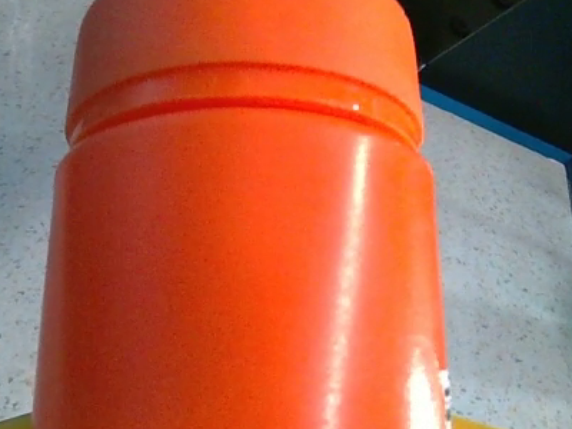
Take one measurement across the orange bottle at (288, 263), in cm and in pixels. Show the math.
Physical span ~ 4.7 cm
Edge pixels: (49, 263), (438, 263)
Span in pixels = 438 - 49 = 389 px
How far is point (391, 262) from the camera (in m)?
0.061
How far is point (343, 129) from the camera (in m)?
0.061
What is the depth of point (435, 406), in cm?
6.2
